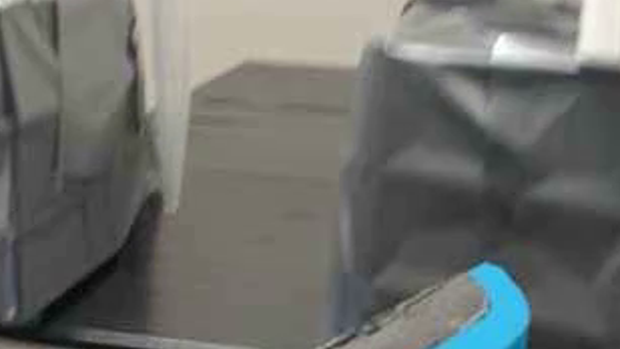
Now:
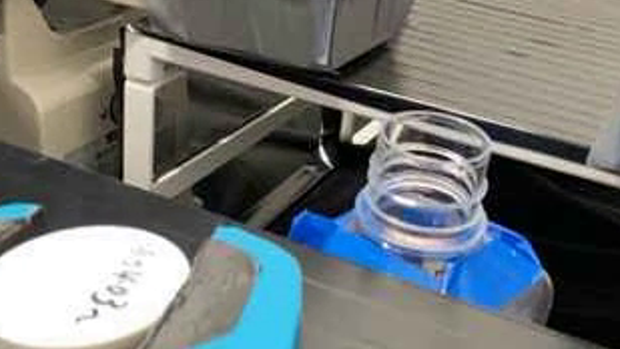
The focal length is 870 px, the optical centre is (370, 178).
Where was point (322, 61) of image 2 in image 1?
[9, 315]
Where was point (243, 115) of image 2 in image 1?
out of view
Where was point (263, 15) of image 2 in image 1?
out of view
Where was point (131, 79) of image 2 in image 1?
out of view
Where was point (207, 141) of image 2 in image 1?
out of view
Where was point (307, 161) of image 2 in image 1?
out of view
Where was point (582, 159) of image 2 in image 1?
out of view
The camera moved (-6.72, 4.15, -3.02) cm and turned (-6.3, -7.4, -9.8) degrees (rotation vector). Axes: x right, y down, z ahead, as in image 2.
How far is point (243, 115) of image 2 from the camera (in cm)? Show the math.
Same point in image 1: out of view, so can't triangulate
Depth by eye: about 51.0 cm
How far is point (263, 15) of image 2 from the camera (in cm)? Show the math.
Same point in image 1: out of view, so can't triangulate
Depth by eye: about 35.1 cm
